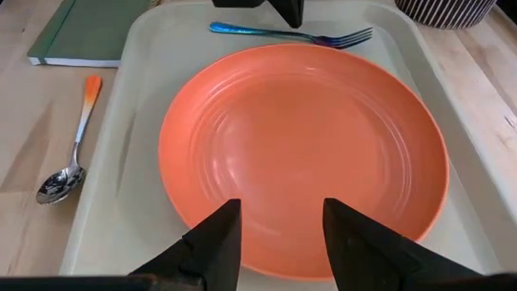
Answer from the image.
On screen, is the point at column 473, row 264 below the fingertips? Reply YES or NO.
YES
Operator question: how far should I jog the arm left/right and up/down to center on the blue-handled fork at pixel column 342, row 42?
right: 98 mm / up: 54 mm
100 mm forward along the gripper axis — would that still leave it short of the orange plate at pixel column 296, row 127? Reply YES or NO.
YES
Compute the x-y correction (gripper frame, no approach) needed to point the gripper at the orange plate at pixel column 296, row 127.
right: 28 mm / down: 23 mm
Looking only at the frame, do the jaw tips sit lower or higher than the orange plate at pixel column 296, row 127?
lower
